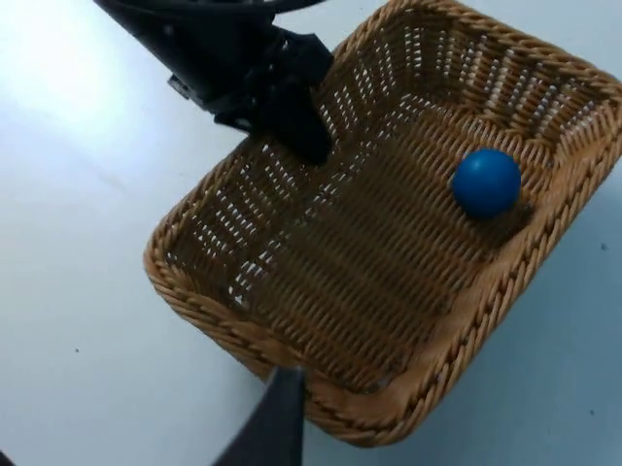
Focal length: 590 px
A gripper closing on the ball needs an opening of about 4.6 centimeters.
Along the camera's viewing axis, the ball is 41.1 centimeters out.
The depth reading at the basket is 31.2 centimeters.
